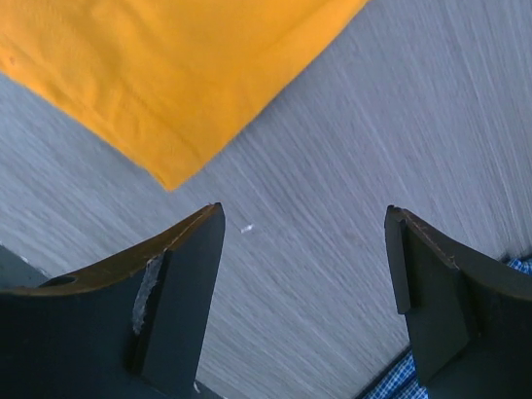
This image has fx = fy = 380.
<question>Is the gripper to the right or left of the orange cloth located at (162,39) in the image?</question>
<answer>Right</answer>
<question>If someone slid the orange cloth located at (162,39) over to the blue checked cloth located at (399,386), would it travel up or down in the frame?</question>
<answer>Down</answer>
<question>Using the blue checked cloth located at (399,386) as the anchor, say whether the orange cloth located at (162,39) is right or left of it in the image.</question>
<answer>Left</answer>
<question>Is 0.2 meters of forward travel enough to carry the fingertips beyond the point where they line up with the orange cloth located at (162,39)? Write 1 for yes and 0 for no.</question>
<answer>1</answer>
<question>To get the orange cloth located at (162,39) over to the blue checked cloth located at (399,386), would it have to move closer to the camera or farther from the camera?</question>
<answer>Farther</answer>
